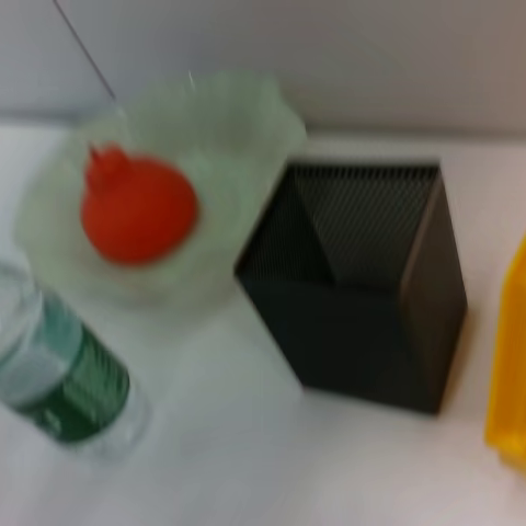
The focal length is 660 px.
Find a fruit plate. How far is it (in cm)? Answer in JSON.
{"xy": [227, 128], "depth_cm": 50.2}
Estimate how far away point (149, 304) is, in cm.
44.8
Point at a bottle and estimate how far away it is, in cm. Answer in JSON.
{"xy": [8, 333], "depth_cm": 30.7}
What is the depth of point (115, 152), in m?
0.448
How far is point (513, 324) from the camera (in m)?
0.228
